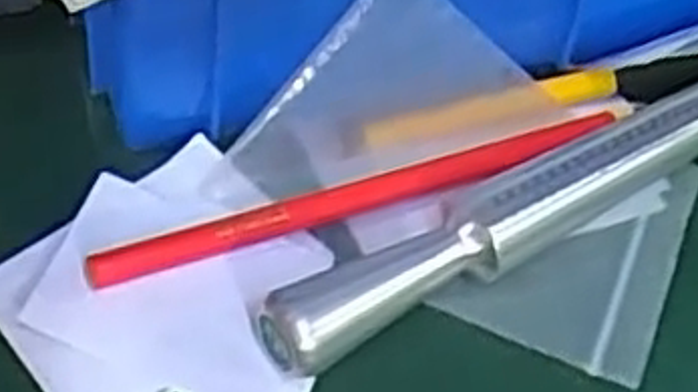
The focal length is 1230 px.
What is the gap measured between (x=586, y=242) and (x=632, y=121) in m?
0.036

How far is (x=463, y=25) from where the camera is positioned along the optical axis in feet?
1.100

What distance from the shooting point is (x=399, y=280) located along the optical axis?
0.314m

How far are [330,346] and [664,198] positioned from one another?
11.4cm

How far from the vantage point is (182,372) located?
0.304 meters

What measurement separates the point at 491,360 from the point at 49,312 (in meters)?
0.113

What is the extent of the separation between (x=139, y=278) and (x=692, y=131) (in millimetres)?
160

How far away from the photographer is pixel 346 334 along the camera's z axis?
30.3cm

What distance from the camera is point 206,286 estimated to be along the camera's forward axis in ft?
1.036

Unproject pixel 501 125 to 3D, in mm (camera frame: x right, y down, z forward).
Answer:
(44, -21, 361)

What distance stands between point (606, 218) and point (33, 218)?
156 millimetres

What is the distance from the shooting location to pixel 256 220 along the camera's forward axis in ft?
1.071

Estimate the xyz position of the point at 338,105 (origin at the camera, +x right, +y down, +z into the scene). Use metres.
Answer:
(-0.003, -0.025, 0.337)

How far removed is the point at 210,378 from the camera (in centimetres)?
30.5

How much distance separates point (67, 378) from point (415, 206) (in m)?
0.107

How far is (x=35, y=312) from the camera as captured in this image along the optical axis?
0.306m

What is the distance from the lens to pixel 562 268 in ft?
1.113

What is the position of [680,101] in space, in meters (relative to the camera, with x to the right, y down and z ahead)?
(0.092, -0.027, 0.354)
